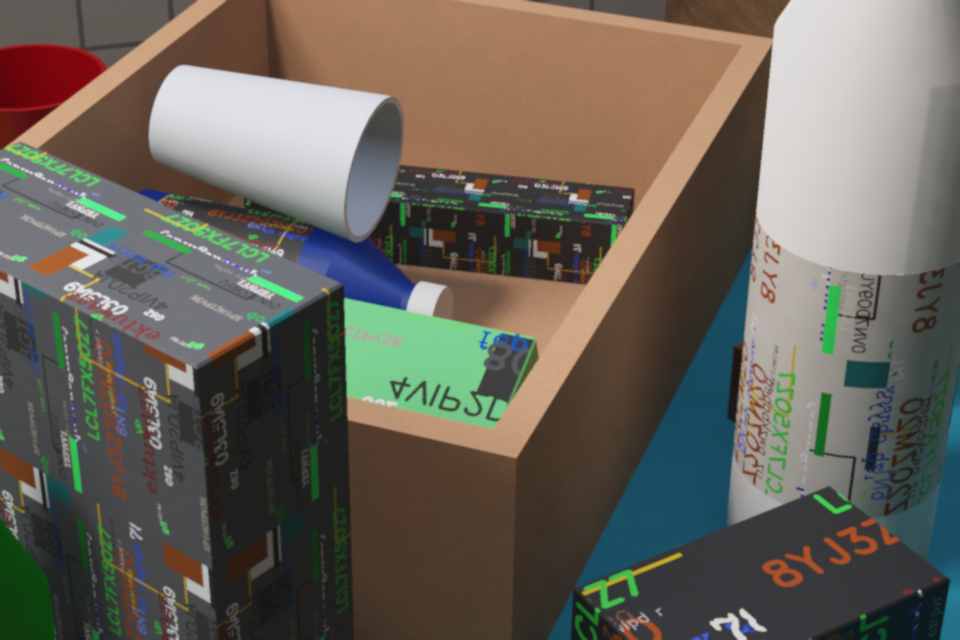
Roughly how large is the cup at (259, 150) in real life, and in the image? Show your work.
True span ≈ 12.0 cm
Edge pixels: (149, 134), (397, 172)
Apparent span = sqrt((397 - 149)^2 + (172 - 134)^2) = 251 px
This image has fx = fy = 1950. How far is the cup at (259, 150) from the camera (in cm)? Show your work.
Distance = focal length * true span / apparent span = 1950 * 12.0 / 251 = 93.2 cm
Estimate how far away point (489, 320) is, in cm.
99.4
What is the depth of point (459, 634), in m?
0.743
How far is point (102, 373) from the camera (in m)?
0.571
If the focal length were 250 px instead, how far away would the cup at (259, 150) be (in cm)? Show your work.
Distance = focal length * true span / apparent span = 250 * 12.0 / 251 = 12.0 cm
